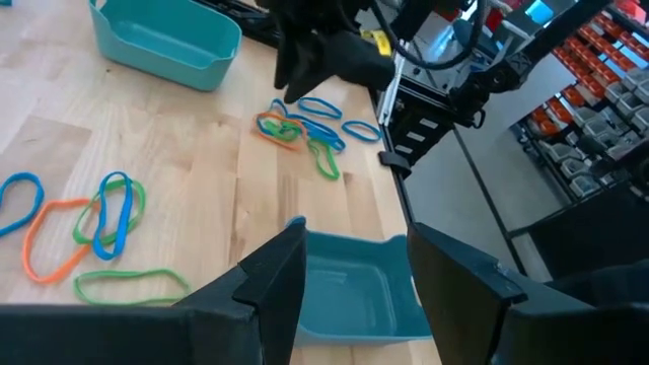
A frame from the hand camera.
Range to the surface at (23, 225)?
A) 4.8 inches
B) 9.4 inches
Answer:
B
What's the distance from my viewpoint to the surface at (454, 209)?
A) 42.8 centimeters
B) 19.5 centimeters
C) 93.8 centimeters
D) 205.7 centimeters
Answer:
D
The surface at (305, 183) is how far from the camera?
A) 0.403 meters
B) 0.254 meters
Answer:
A
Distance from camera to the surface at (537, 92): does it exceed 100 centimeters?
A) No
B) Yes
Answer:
B
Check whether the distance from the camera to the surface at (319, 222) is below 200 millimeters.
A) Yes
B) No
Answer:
B
